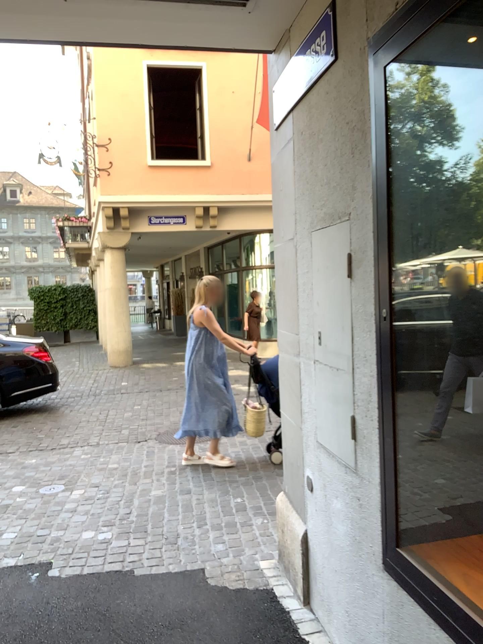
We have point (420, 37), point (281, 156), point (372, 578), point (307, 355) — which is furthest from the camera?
point (281, 156)

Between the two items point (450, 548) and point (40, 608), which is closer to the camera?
point (450, 548)

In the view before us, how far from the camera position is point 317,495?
235 cm

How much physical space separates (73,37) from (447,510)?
234 cm

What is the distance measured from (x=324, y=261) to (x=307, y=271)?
22cm

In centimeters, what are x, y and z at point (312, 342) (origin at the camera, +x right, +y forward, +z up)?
(30, 233, -10)

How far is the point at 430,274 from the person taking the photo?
66.4 inches

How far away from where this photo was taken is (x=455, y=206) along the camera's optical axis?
170cm

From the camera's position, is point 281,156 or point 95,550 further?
point 95,550

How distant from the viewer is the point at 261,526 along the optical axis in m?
3.52

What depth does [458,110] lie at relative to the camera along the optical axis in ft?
5.52

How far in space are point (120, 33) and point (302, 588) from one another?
2.62 metres

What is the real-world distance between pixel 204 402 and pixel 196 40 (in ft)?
10.1

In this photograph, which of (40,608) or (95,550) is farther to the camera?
(95,550)

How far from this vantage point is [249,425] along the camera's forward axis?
4906mm

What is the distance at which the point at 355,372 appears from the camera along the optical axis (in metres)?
1.89

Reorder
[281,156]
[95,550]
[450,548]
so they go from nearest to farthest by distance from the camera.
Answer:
[450,548] < [281,156] < [95,550]

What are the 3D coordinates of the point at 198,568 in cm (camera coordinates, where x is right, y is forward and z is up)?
(-24, 296, -136)

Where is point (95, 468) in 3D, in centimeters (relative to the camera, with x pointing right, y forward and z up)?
(-131, 481, -132)

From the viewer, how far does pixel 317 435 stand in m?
2.31

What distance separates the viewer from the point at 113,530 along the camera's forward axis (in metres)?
3.52

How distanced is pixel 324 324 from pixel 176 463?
10.5 feet

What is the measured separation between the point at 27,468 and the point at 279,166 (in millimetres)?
3701
